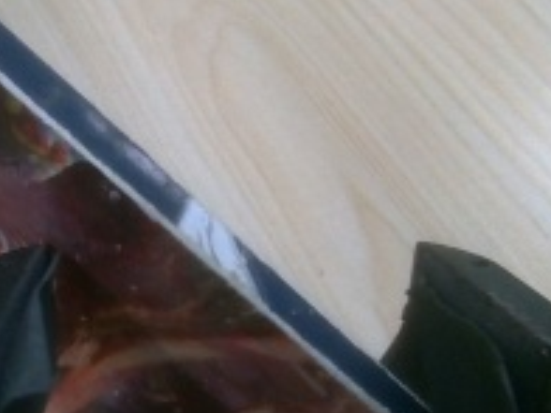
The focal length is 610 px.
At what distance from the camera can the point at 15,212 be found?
92mm

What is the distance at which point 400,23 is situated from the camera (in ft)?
0.725

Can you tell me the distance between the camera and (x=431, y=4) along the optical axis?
228mm

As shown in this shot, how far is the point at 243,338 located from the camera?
93 mm

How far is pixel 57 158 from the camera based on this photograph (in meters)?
0.087

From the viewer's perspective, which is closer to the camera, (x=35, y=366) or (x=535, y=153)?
(x=35, y=366)

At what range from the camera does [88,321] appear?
4.17 inches

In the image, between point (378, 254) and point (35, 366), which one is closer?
point (35, 366)

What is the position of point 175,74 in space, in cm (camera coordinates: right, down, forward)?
(-3.1, -4.1, 19.0)

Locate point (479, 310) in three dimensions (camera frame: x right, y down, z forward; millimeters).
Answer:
(25, 13, 81)

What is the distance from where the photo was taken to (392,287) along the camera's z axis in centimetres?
17.1

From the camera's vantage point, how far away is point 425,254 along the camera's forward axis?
94 mm

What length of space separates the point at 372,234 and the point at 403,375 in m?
0.087

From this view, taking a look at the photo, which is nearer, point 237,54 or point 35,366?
point 35,366

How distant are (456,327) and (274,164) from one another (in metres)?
0.106

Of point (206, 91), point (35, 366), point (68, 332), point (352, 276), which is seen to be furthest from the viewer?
point (206, 91)

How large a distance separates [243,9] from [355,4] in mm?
40

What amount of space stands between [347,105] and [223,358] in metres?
0.119

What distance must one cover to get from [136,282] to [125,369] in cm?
2.3

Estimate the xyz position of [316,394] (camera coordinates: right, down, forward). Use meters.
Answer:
(0.006, 0.029, 0.095)

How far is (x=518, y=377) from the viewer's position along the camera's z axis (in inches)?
2.89

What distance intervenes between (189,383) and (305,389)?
0.074 feet

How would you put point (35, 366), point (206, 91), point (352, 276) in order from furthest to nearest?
point (206, 91), point (352, 276), point (35, 366)
